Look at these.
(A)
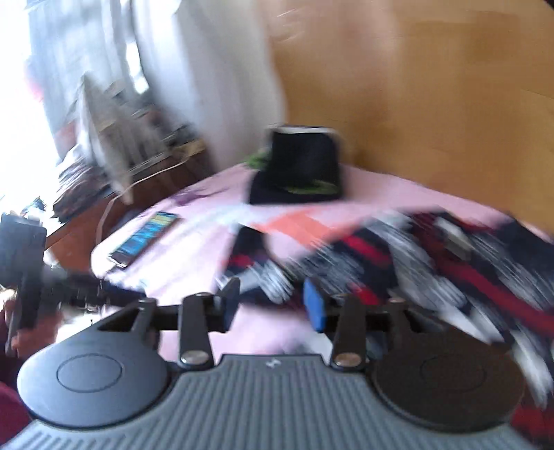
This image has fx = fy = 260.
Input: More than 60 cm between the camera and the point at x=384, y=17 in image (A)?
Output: No
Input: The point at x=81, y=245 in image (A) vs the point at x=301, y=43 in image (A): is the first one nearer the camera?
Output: No
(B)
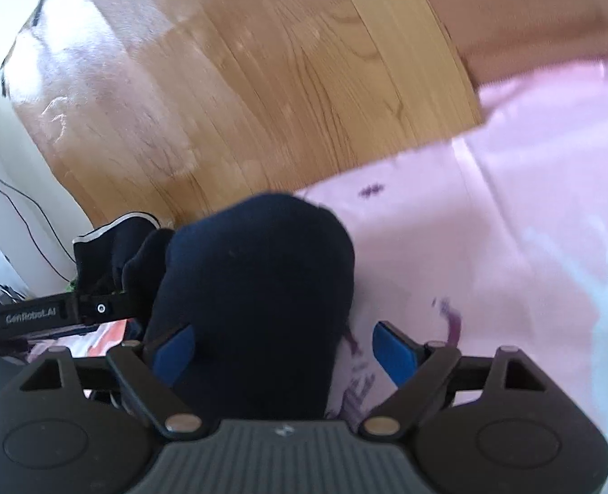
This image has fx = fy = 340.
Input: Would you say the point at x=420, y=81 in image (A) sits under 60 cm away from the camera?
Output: Yes
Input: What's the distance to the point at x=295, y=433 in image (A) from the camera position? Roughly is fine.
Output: 4 cm
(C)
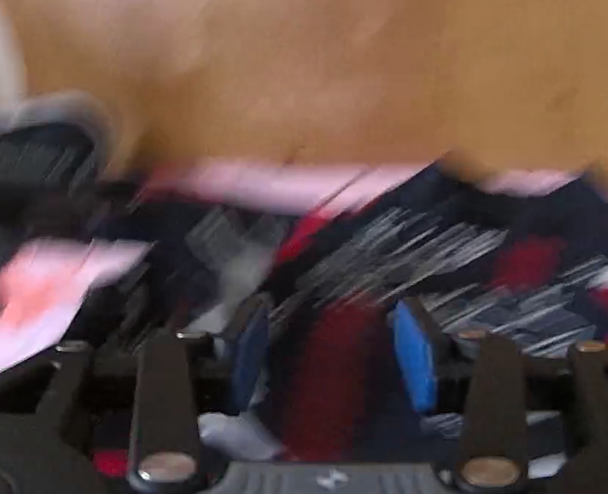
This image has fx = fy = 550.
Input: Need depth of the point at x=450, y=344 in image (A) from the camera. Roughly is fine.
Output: 5 cm
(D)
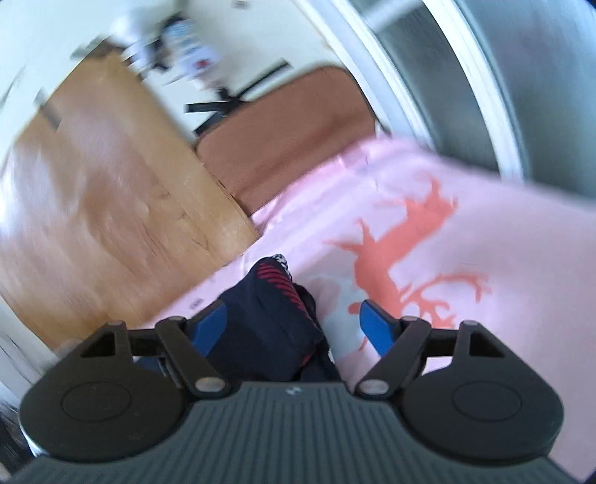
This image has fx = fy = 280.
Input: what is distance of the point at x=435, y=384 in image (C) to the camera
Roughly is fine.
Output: 9 cm
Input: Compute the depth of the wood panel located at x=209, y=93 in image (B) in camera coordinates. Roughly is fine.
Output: 39 cm
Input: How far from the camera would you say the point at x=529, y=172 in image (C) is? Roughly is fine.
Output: 31 cm
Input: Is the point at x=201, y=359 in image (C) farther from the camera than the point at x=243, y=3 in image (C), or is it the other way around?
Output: The point at x=243, y=3 in image (C)
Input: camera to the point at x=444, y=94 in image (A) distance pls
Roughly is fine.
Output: 27 cm
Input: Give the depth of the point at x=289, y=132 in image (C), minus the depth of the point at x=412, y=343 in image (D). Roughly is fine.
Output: 33 cm
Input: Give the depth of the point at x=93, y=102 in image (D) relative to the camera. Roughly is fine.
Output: 38 cm
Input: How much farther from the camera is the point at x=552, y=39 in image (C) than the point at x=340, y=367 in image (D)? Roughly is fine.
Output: 7 cm
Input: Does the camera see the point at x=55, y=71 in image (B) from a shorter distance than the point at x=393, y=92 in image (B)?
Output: No
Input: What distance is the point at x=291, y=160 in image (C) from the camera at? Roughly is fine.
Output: 42 cm
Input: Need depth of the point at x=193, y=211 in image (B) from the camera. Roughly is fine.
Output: 50 cm
